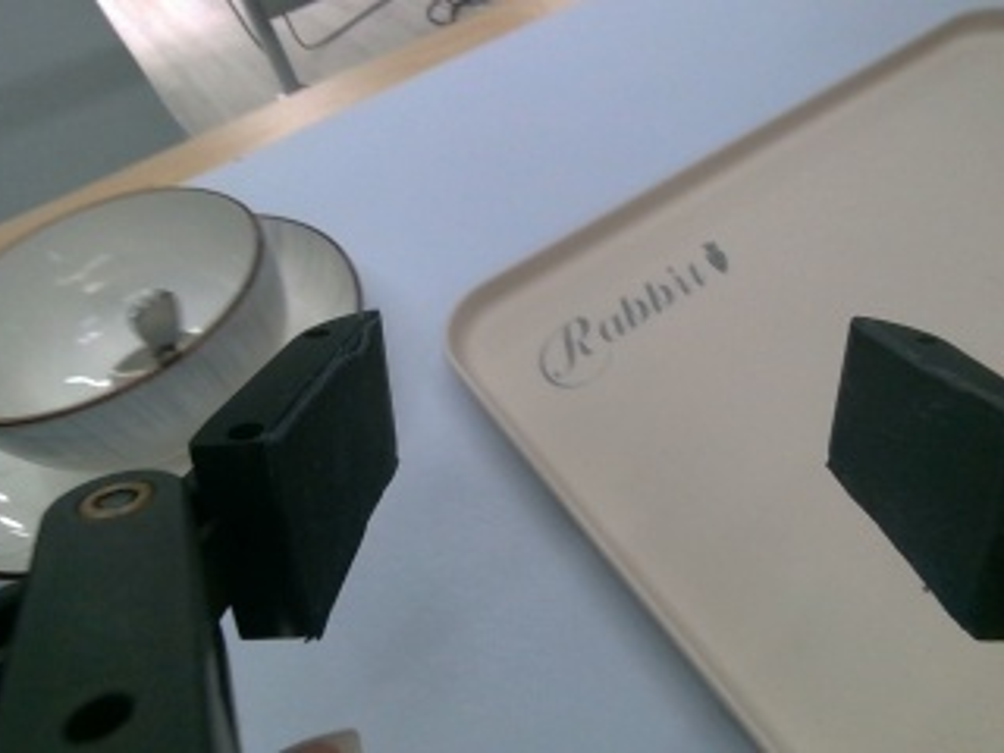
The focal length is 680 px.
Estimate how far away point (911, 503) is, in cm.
9.0
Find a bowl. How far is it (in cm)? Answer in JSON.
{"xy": [111, 324], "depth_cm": 27.0}
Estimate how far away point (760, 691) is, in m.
0.190
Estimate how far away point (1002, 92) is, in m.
0.349
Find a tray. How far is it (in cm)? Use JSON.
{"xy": [980, 199], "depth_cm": 30.1}
